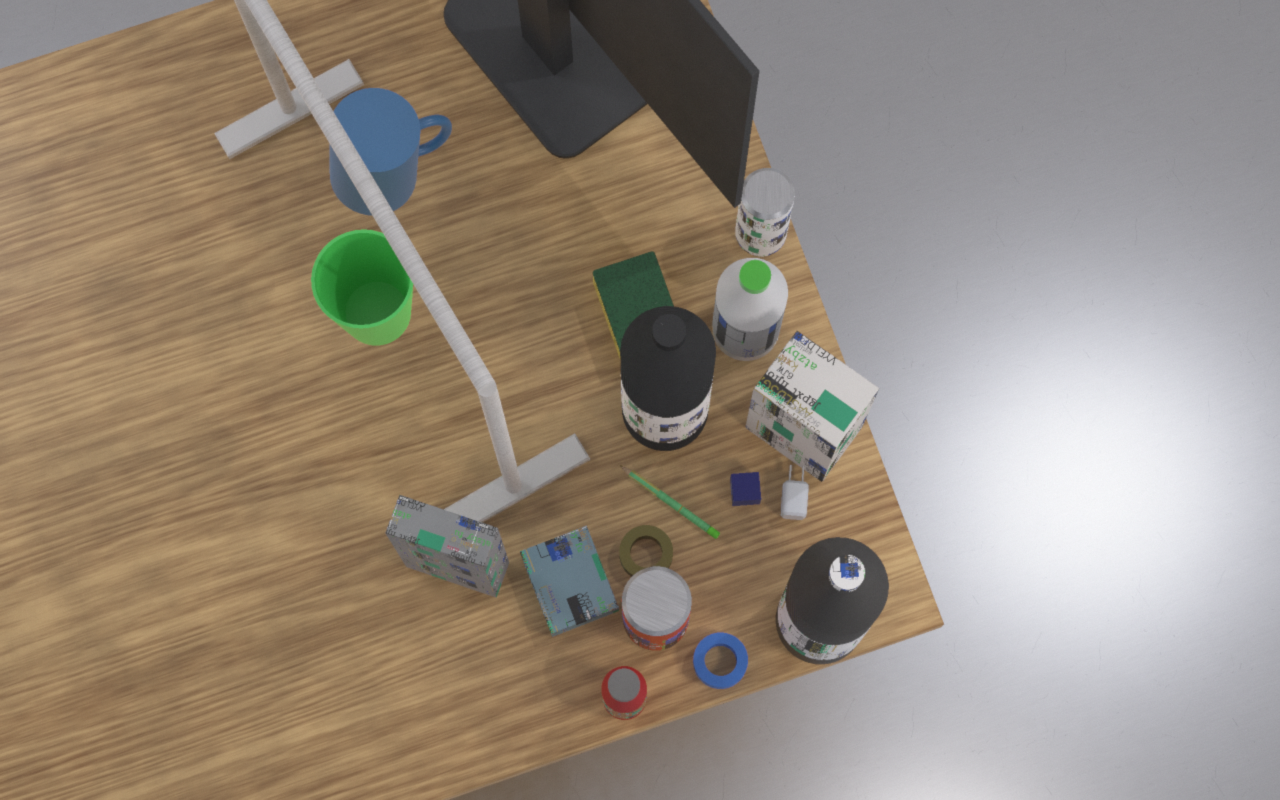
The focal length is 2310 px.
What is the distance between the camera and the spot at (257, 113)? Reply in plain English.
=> 240 centimeters from the camera.
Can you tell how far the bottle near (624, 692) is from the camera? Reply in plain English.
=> It's roughly 216 centimeters from the lens.
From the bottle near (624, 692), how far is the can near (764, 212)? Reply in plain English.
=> 48 centimeters or so.
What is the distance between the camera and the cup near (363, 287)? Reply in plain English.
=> I'd estimate 212 centimeters.
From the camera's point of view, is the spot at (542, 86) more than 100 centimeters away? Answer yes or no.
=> Yes
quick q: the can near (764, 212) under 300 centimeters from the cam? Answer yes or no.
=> Yes
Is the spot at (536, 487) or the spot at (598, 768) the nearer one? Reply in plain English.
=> Pretty sure it's the spot at (536, 487).
